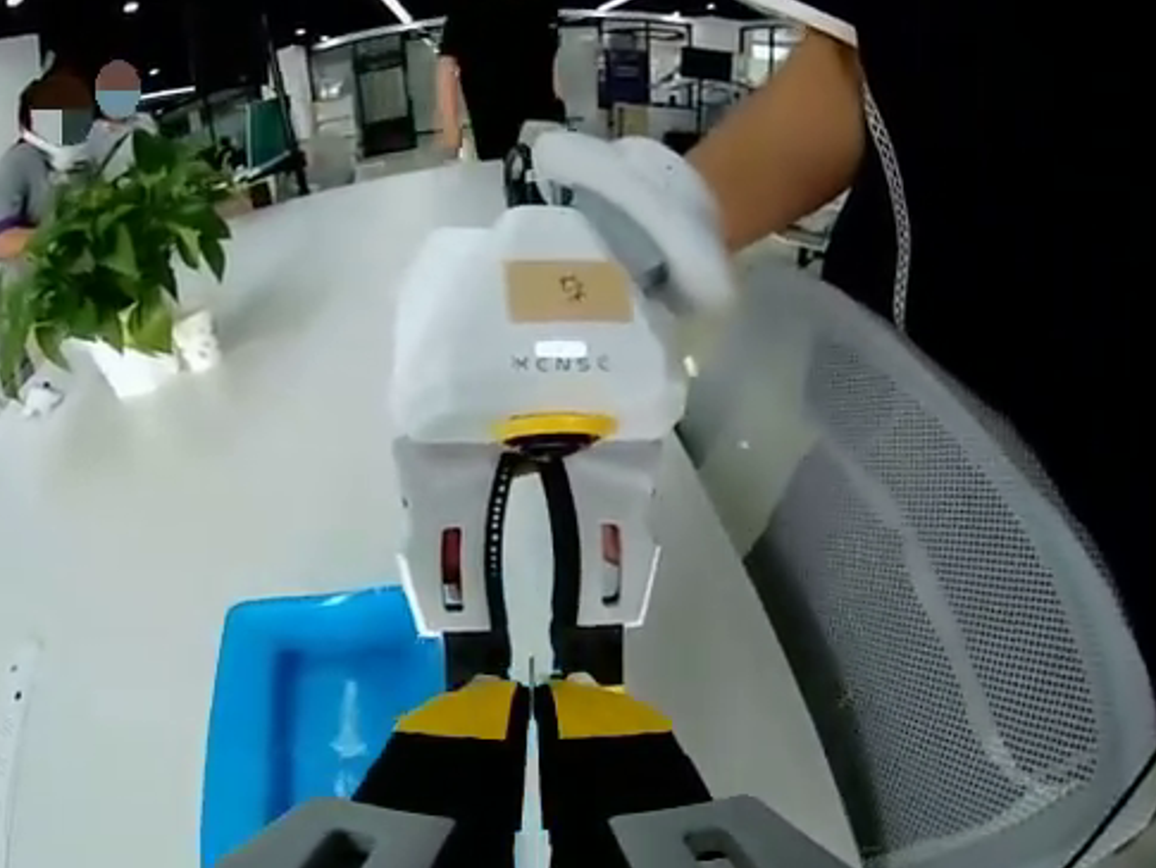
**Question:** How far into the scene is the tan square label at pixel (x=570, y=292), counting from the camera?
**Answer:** Maybe 0.10m.

